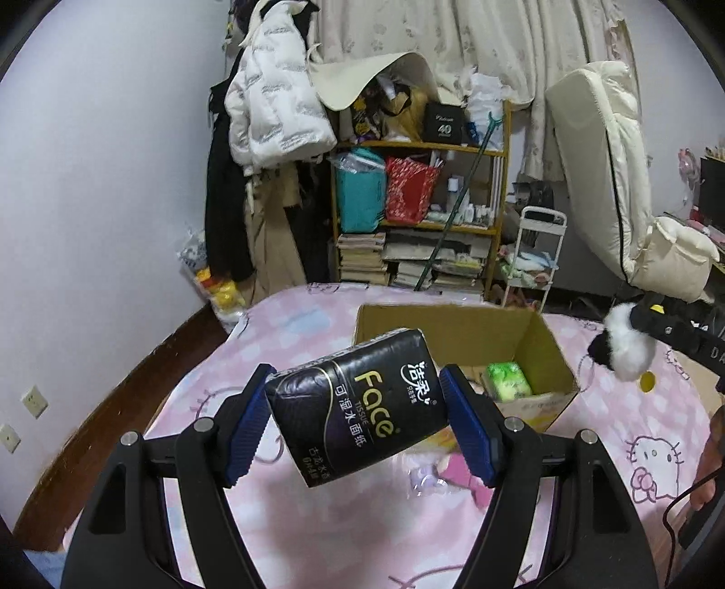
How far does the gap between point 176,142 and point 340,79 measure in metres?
0.698

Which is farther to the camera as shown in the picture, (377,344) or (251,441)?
(377,344)

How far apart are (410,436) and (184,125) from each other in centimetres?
131.1

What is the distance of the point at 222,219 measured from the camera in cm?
92.2

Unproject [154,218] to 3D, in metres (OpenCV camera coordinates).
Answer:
(-0.798, -0.300, 0.848)

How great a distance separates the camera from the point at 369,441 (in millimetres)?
91

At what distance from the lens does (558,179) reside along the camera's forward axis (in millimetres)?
948

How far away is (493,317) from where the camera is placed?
1.097ft

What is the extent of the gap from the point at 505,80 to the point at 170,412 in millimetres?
1539

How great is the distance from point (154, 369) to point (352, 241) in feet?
3.308

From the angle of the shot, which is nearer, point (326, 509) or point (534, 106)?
point (326, 509)

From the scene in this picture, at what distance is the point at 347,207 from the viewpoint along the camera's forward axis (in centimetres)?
104.4

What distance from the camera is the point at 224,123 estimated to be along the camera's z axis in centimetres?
79.6

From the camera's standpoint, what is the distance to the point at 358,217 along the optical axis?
3.476 ft

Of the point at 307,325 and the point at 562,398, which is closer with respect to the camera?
the point at 562,398

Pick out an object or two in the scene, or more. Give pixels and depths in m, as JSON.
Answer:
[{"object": "open cardboard box", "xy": [462, 326], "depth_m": 0.346}, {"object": "small white cart", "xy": [535, 254], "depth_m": 0.978}, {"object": "black tissue pack", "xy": [358, 403], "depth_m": 0.093}, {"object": "cluttered wooden shelf", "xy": [422, 204], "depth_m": 1.037}, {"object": "green tissue pack", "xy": [508, 381], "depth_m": 0.318}]

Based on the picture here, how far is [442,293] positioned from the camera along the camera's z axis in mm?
1191

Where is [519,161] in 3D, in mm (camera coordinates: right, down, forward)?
(756, -630, 1043)
